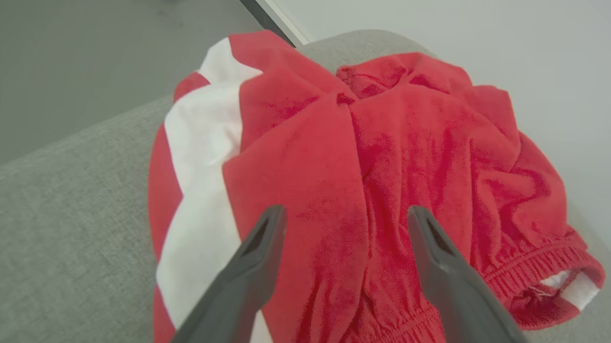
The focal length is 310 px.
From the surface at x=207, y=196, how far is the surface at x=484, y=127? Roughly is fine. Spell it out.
Five inches.
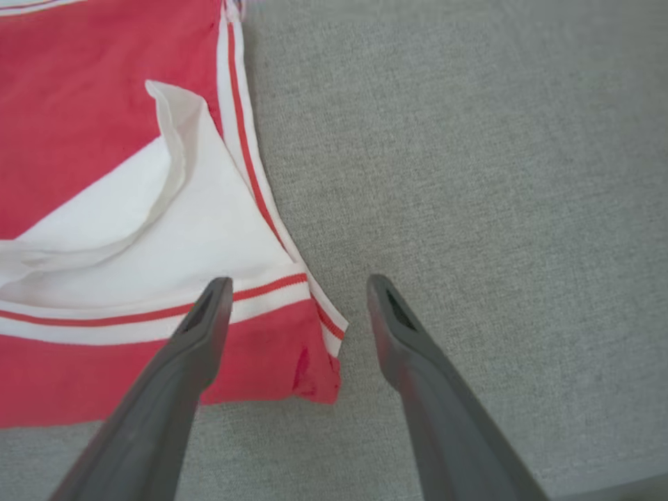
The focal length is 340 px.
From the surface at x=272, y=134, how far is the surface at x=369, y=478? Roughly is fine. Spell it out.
Six inches.
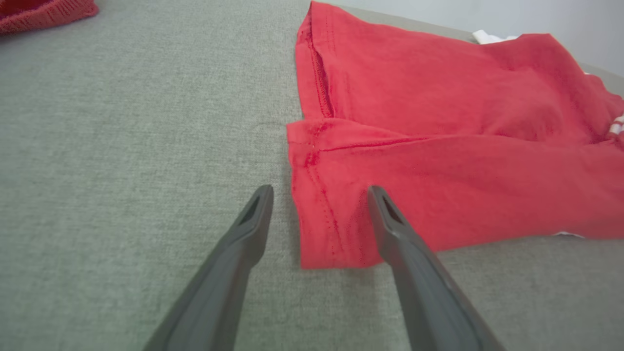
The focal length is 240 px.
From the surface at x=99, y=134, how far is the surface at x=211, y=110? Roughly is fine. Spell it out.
Two inches.
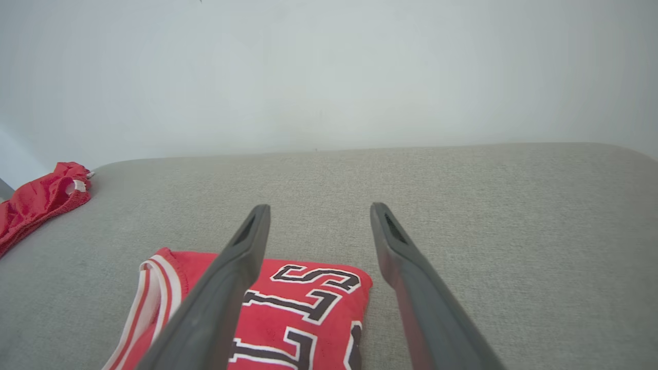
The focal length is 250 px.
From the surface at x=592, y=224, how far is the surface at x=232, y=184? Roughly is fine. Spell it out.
Seventeen inches.
